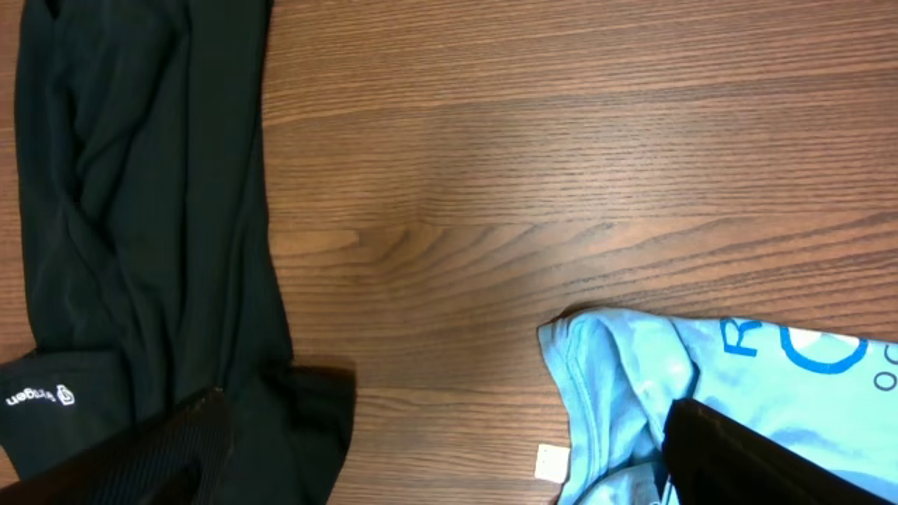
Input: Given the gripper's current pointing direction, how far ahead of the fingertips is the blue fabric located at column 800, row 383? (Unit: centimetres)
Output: 17.1
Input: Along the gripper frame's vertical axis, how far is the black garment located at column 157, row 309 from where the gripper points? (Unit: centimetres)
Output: 12.2 down
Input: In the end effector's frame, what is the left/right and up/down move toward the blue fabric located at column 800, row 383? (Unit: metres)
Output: 0.243 right, 0.146 down
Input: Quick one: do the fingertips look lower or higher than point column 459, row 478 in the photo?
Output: higher
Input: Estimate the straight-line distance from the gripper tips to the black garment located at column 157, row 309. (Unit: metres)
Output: 0.344
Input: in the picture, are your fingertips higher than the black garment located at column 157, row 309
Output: no
